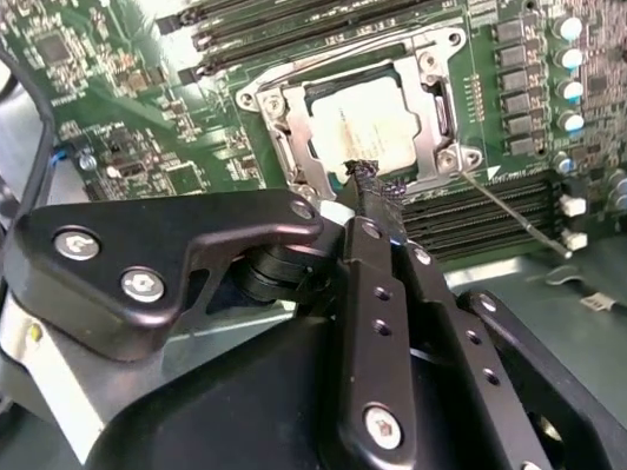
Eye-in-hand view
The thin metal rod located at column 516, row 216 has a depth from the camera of 23 centimetres.
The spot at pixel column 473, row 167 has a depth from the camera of 22 centimetres.
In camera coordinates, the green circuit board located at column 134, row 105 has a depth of 22 centimetres.
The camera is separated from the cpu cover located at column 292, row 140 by 22 centimetres.
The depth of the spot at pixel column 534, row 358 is 10 centimetres.
